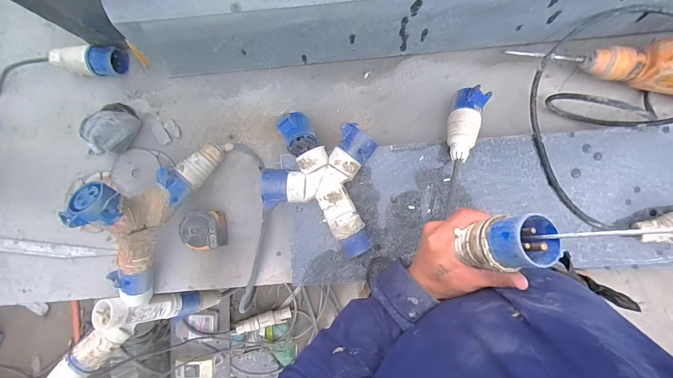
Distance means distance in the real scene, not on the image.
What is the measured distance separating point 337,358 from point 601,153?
1.657 feet

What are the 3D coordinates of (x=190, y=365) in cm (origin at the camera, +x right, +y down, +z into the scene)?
(-53.7, 64.8, 117.7)

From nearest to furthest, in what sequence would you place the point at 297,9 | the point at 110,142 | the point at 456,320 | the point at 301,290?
the point at 456,320
the point at 297,9
the point at 110,142
the point at 301,290

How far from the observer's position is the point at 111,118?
487mm

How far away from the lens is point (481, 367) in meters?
0.252

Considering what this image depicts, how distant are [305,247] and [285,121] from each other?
0.676ft

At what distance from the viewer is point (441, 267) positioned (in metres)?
0.333

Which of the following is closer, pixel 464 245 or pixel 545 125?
pixel 464 245

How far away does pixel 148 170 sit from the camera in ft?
1.819

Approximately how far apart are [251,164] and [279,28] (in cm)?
22.2

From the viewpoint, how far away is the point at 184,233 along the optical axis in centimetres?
53.2

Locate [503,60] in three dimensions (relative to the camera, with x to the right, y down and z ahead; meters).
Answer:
(0.285, -0.219, 0.546)

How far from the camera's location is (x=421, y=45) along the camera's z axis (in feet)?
1.704

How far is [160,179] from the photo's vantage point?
1.587ft

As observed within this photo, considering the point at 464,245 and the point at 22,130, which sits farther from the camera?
the point at 22,130

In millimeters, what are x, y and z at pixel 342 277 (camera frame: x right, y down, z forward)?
(11, 146, 529)

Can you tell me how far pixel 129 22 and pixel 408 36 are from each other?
0.393 metres

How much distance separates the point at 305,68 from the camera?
549 millimetres

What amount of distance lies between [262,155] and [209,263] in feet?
0.698

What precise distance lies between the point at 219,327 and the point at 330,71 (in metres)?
1.097

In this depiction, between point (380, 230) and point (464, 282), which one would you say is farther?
point (380, 230)

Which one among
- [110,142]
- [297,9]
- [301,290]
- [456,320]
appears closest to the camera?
[456,320]

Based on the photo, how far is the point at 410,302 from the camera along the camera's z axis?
14.19 inches
